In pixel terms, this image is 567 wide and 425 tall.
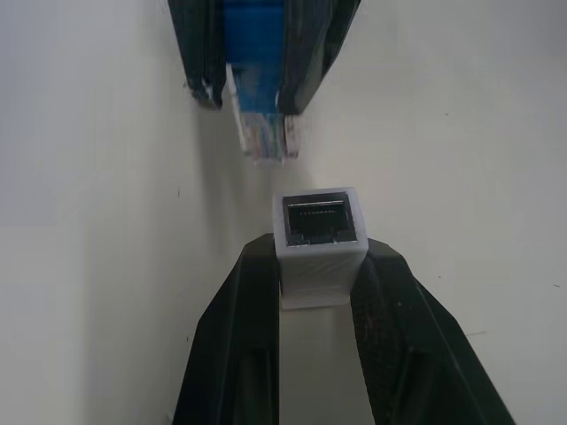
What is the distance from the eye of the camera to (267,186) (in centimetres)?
11.6

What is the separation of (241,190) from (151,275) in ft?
0.126

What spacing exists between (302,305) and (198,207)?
0.047 meters

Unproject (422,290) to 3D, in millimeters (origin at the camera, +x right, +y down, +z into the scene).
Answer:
(27, 15, 69)

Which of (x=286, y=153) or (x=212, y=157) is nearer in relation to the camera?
(x=286, y=153)

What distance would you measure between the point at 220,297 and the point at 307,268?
2.2 centimetres

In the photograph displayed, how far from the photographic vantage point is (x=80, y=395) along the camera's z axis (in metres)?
0.092

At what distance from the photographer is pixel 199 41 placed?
2.51 inches

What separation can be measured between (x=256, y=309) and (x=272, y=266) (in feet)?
0.040

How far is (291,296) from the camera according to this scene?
92mm

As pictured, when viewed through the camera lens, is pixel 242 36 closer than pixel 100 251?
Yes

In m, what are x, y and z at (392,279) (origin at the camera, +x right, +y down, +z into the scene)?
(0.022, 0.013, 0.071)

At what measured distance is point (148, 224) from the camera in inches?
4.43

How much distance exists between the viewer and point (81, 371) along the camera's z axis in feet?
0.309

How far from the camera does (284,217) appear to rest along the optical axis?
0.265ft

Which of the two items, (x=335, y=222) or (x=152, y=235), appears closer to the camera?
(x=335, y=222)

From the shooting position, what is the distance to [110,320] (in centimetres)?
10.0

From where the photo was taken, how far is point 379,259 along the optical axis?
78 mm

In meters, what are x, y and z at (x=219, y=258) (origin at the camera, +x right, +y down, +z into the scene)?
(-0.020, 0.014, 0.108)

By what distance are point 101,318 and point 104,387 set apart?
0.019 metres

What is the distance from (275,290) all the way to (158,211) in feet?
0.205
